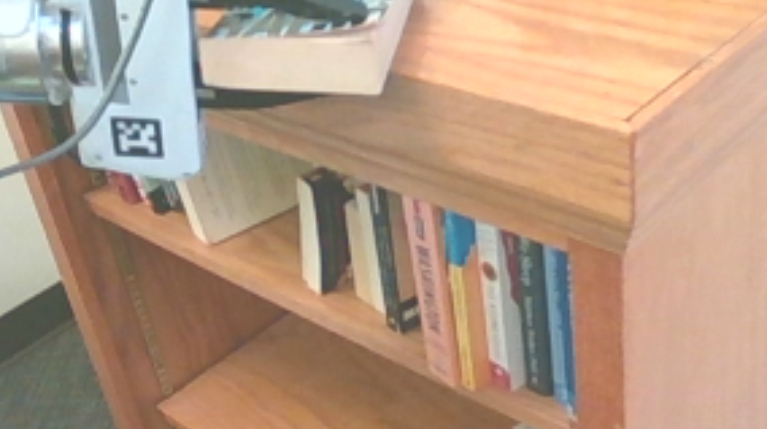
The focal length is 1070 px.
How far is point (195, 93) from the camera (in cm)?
64.5
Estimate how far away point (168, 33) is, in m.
0.603
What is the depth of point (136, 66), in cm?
62.1
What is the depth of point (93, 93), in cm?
63.6
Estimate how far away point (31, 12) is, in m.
0.577
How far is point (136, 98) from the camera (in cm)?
63.8
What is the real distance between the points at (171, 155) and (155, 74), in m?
0.062
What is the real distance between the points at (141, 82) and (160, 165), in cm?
6.5
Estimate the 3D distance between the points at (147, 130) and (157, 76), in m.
0.043
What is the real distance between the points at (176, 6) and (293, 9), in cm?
6.4
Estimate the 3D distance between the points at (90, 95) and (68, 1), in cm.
6.8
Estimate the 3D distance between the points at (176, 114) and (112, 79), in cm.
4.3
